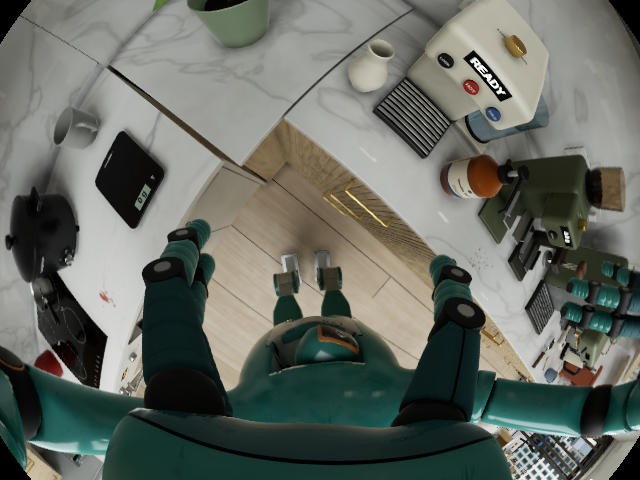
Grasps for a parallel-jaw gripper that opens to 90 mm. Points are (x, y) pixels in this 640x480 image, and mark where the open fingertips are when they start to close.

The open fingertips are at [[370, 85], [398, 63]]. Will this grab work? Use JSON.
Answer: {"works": false, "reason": "slips"}

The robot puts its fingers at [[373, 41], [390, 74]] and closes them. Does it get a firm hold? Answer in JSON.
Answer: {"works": true}

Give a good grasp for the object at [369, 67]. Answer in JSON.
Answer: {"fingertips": [[358, 52], [391, 69]]}

